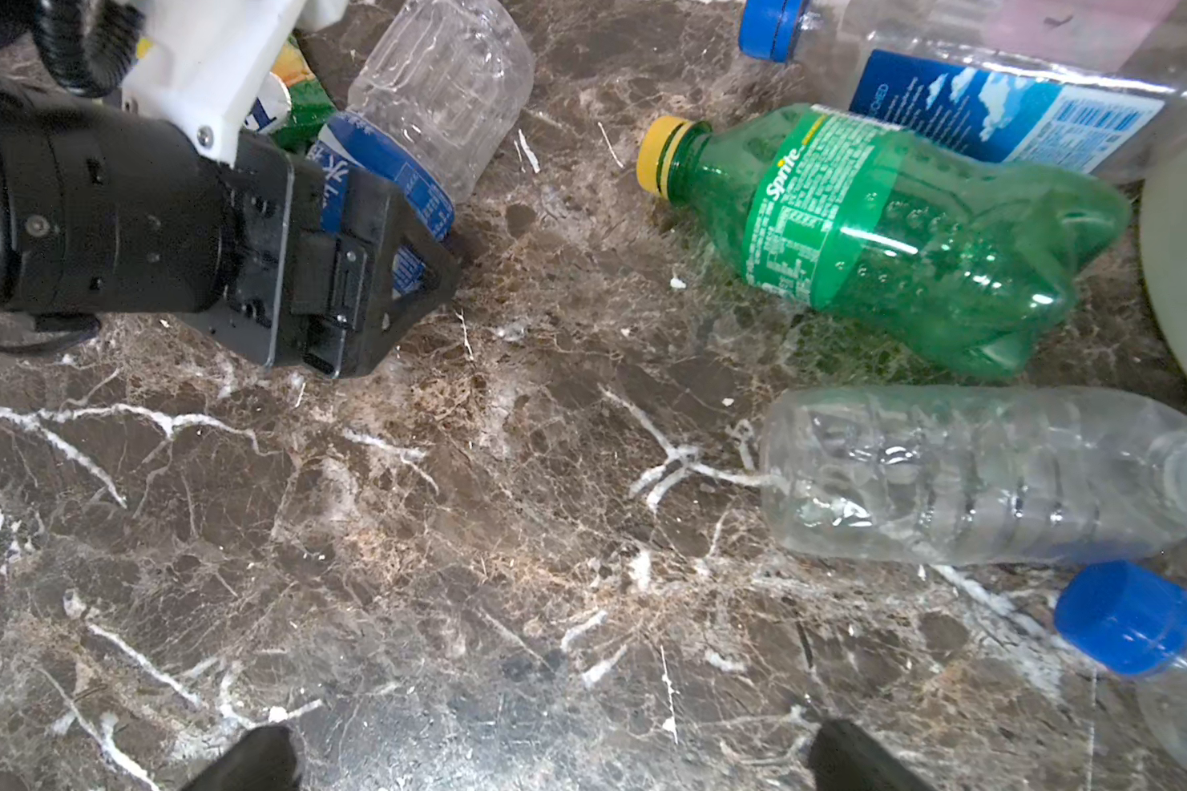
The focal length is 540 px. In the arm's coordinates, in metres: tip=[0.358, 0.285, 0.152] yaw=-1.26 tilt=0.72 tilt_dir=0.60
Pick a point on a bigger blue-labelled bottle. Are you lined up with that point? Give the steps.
Bigger blue-labelled bottle: pixel (1016, 70)
Spot straight below the gripper: (627, 645)
Error right in the image ≈ 0.145 m
Error up in the image ≈ 0.187 m
Image right, in the arm's axes = (cos(yaw), sin(yaw)) = (cos(-1.26), sin(-1.26)) = (0.306, -0.952)
Image up, in the arm's axes = (-sin(yaw), cos(yaw)) = (0.952, 0.306)
Move = error right * image right + error up * image up = 0.145 * (0.306, -0.952) + 0.187 * (0.952, 0.306) = (0.222, -0.081) m
New position = tip + move = (0.358, 0.285) + (0.222, -0.081) = (0.580, 0.204) m
Length of the move = sqrt(0.222^2 + (-0.081)^2) = 0.236 m
Lined up (within 0.02 m)? 0.236 >= 0.02, so no
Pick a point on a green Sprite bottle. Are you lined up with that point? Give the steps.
Green Sprite bottle: pixel (892, 235)
Spot straight below the gripper: (627, 645)
Error right in the image ≈ 0.096 m
Error up in the image ≈ 0.128 m
Image right, in the arm's axes = (cos(yaw), sin(yaw)) = (cos(-1.26), sin(-1.26)) = (0.306, -0.952)
Image up, in the arm's axes = (-sin(yaw), cos(yaw)) = (0.952, 0.306)
Move = error right * image right + error up * image up = 0.096 * (0.306, -0.952) + 0.128 * (0.952, 0.306) = (0.151, -0.052) m
New position = tip + move = (0.358, 0.285) + (0.151, -0.052) = (0.509, 0.233) m
Length of the move = sqrt(0.151^2 + (-0.052)^2) = 0.160 m
Lined up (within 0.02 m)? 0.160 >= 0.02, so no
